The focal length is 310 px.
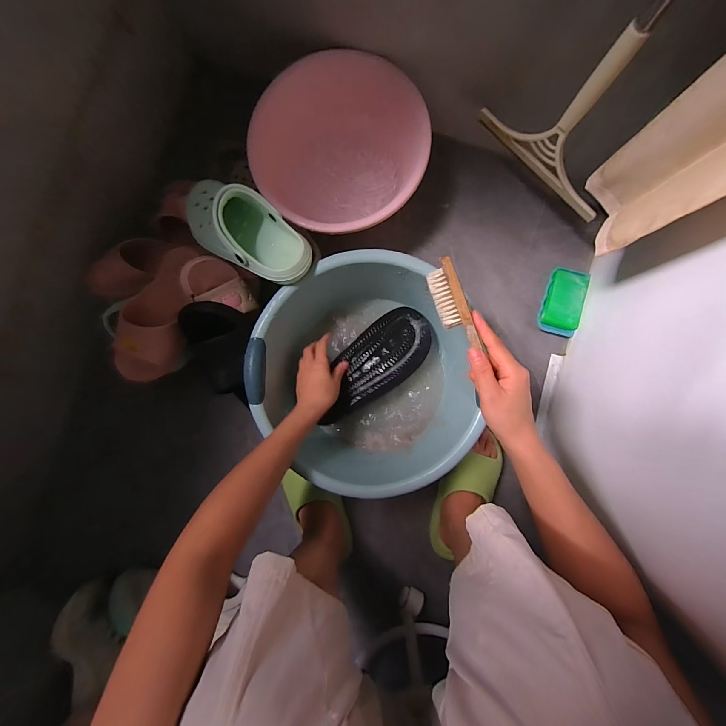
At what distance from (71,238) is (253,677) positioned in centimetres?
71.3

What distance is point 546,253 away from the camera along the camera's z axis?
0.621 meters

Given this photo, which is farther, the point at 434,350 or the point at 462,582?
the point at 434,350

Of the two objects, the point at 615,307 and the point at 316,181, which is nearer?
the point at 615,307

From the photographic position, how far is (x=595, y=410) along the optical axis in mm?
464

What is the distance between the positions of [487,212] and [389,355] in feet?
1.164

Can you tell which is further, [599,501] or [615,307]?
[615,307]

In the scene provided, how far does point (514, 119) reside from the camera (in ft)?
1.759

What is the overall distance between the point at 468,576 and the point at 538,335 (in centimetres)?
45.5

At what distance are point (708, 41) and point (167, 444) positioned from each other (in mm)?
1048

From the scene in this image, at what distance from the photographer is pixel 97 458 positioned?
2.400 feet

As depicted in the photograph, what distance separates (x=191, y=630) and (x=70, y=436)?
0.655 metres

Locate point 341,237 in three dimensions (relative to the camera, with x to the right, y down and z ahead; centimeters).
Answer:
(-4.5, -25.6, 63.6)

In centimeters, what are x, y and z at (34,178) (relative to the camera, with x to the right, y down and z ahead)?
(-52.0, -29.2, 49.2)

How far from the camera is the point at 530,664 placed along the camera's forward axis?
0.204 meters

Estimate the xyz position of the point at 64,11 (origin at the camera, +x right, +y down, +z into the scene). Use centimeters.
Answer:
(-45.0, -53.0, 46.9)

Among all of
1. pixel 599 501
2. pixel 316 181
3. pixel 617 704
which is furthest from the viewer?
pixel 316 181

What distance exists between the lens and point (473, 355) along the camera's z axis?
364 mm

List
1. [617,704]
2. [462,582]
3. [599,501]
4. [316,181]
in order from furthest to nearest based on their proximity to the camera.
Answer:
1. [316,181]
2. [599,501]
3. [462,582]
4. [617,704]

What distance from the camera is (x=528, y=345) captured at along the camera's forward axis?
61.1 centimetres

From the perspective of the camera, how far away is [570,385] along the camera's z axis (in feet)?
1.814

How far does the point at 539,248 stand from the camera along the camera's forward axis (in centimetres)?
62.3

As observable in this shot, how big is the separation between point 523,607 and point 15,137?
85.7cm
